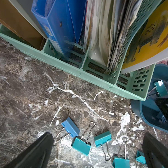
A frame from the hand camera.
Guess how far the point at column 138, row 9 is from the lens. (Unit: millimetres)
about 84 millimetres
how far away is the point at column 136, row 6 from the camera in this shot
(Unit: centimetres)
about 8.0 centimetres
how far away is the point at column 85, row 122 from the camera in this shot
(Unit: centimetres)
about 27.9 centimetres
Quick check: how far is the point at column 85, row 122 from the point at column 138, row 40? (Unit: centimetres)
about 25.4 centimetres
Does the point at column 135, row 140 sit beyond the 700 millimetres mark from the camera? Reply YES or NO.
NO
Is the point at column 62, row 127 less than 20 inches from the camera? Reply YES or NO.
YES
